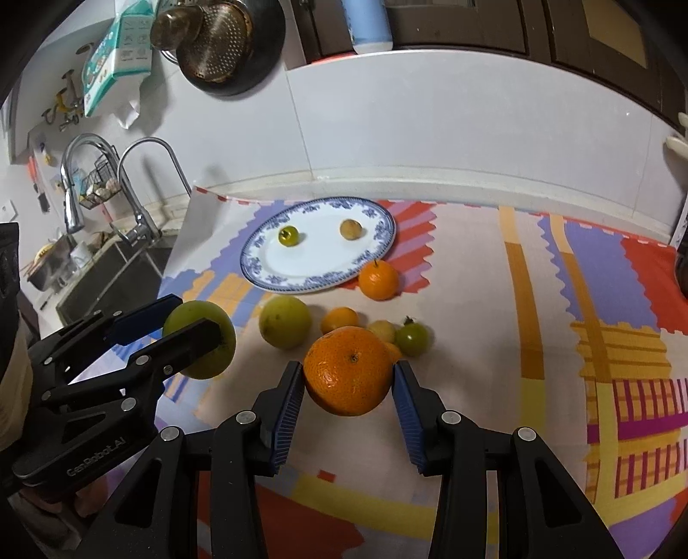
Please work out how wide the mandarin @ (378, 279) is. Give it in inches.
Something like 1.7 inches.
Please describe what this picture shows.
Black gripper jaws hold pieces of fruit above a kitchen counter covered with a colorful patterned cloth, where more fruit and a decorated plate rest near a sink.
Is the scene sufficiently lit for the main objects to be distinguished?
Yes, the scene is lit well enough for the main objects to be clearly distinguished.
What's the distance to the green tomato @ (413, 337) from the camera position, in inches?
Approximately 8.2 inches.
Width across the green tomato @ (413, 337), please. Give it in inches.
Looks like 1.2 inches.
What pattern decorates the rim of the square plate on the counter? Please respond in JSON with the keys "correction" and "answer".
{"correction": "The plate is oval rather than square.", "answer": "Its rim carries a blue decorative pattern on white."}
